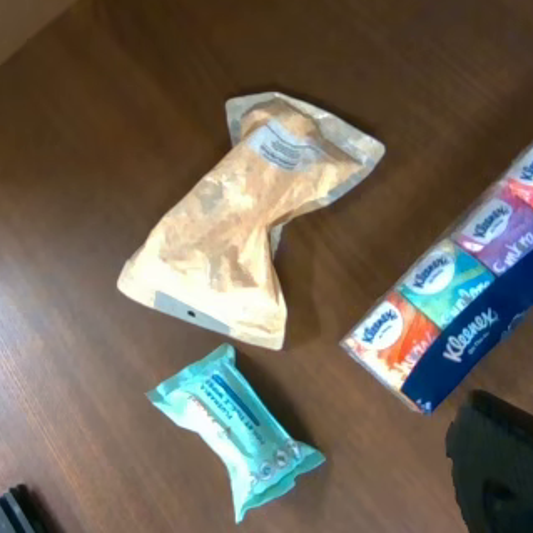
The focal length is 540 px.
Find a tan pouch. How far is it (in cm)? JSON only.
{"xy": [199, 273], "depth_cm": 44.7}
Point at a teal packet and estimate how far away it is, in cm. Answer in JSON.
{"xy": [208, 398], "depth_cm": 40.8}
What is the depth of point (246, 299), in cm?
43.5
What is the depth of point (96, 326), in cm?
48.2
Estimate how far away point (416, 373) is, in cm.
36.8
